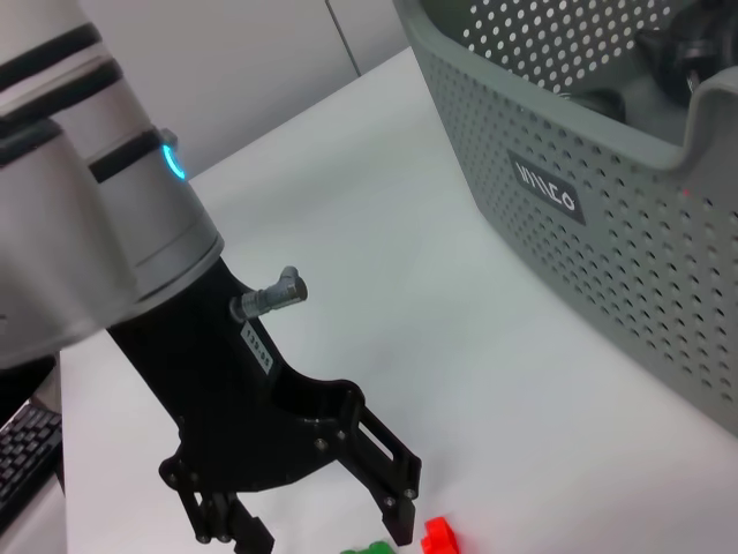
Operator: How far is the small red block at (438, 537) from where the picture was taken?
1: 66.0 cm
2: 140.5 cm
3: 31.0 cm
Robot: 3
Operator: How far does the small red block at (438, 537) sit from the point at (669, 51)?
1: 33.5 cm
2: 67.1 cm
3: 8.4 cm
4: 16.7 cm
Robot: 1
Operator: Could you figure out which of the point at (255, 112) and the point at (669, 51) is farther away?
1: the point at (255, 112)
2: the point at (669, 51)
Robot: 1
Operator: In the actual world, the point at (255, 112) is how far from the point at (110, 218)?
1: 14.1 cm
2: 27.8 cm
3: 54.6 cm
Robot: 3
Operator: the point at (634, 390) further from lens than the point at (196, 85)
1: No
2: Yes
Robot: 1
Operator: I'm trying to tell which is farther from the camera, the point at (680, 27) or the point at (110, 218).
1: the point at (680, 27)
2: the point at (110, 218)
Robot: 1
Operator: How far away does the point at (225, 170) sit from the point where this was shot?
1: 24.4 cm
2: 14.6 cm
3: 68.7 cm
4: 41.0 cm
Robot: 3
